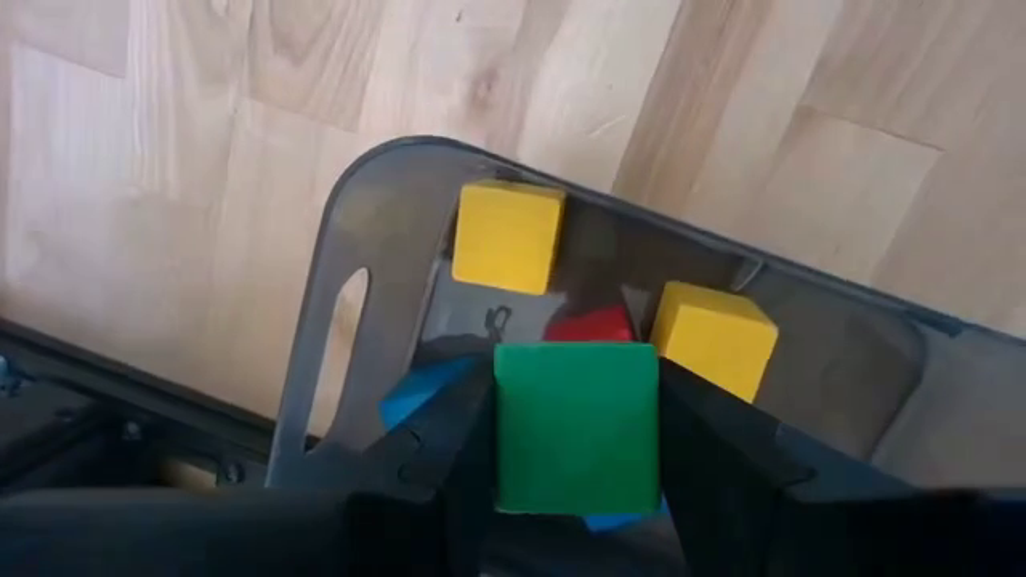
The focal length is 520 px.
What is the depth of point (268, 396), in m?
0.23
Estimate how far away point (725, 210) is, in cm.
17.8
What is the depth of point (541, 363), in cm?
9.0
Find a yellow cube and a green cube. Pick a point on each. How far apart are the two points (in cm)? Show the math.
Yellow cube: at (510, 210), depth ≈ 15.4 cm
Green cube: at (579, 387), depth ≈ 9.0 cm
Gap across the image ≈ 4.3 cm
Depth gap = 15.4 - 9.0 = 6.4 cm
Distance = √(gap across the image² + depth gap²) = √(4.3² + 6.4²) = 7.7 cm
